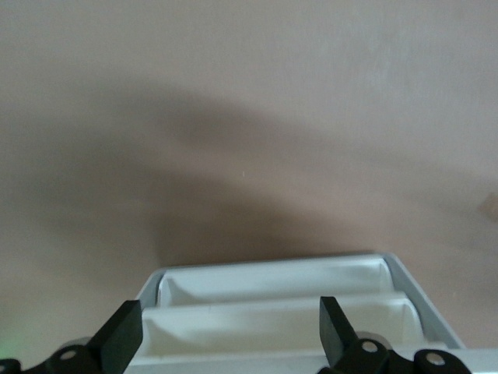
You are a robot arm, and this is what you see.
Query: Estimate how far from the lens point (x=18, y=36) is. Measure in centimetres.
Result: 29.3 centimetres
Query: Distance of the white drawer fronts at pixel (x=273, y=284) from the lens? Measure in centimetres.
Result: 34.6 centimetres
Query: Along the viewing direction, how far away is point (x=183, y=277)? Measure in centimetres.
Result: 35.3 centimetres
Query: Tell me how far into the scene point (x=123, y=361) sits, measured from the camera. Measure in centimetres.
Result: 12.9 centimetres
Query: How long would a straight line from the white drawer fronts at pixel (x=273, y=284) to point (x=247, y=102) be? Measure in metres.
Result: 0.203 metres
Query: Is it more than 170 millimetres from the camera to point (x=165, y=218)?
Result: yes
